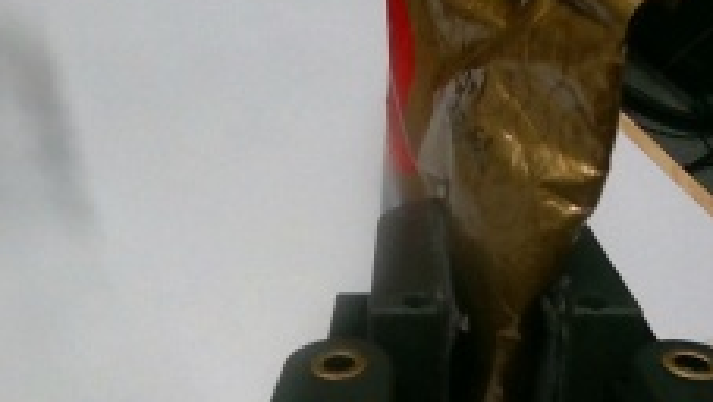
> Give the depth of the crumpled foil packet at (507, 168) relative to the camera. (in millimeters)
approx. 81 mm
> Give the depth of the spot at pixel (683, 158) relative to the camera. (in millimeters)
approx. 1503 mm
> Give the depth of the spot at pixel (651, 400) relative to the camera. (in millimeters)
approx. 66 mm
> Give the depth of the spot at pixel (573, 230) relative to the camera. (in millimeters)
approx. 79 mm
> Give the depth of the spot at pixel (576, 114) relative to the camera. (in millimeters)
approx. 76 mm
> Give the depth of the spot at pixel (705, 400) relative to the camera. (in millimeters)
approx. 64 mm
